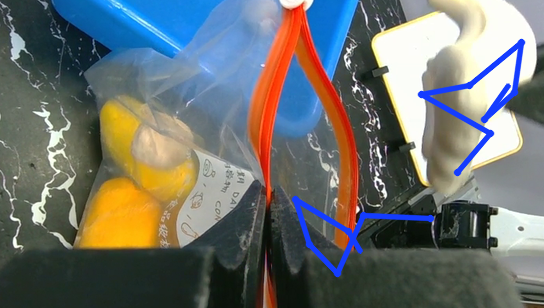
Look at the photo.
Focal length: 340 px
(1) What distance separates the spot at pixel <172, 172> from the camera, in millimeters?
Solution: Estimated at 268 mm.
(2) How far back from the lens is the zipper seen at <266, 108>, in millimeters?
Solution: Close to 130 mm.
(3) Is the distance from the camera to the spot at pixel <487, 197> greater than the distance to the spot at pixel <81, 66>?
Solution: yes
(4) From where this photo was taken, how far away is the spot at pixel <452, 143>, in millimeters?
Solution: Around 130 mm.
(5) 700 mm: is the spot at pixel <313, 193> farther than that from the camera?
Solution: no
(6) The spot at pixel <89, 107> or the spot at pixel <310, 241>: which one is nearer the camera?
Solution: That's the spot at pixel <310, 241>.
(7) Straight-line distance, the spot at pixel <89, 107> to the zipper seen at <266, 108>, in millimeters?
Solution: 287 mm or so.
